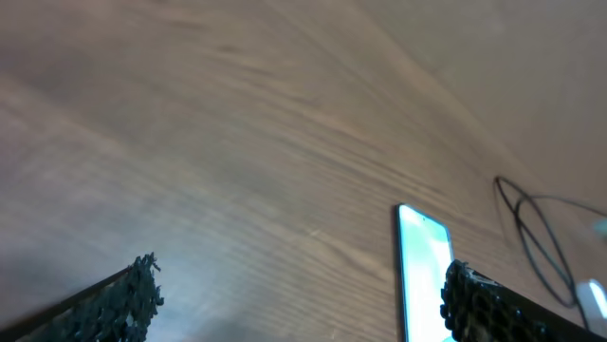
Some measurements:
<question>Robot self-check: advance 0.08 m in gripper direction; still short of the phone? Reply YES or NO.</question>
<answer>YES</answer>
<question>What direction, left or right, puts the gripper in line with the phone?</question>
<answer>right</answer>
